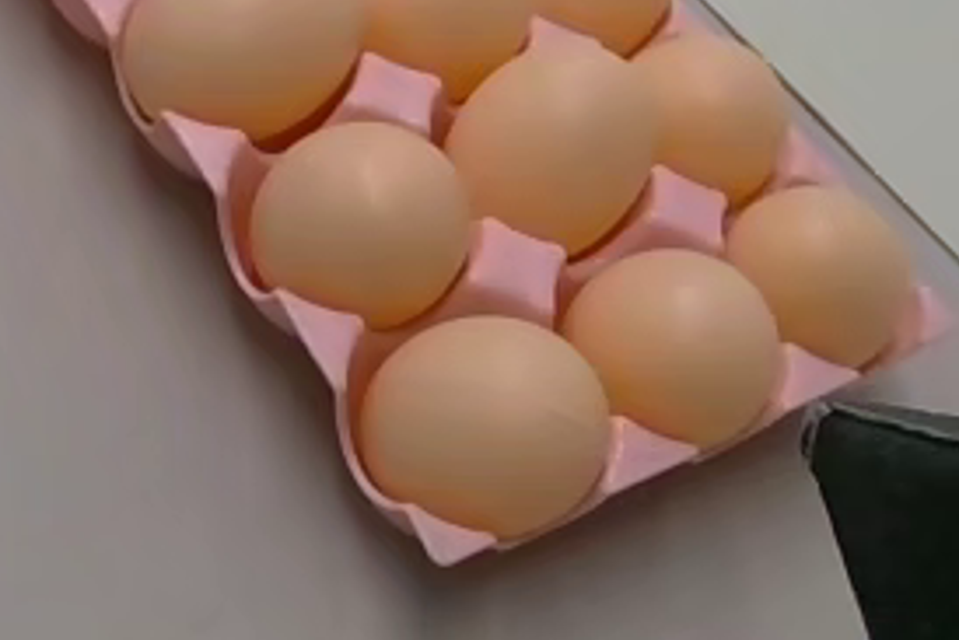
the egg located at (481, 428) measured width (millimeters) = 42
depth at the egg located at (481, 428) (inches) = 8.9
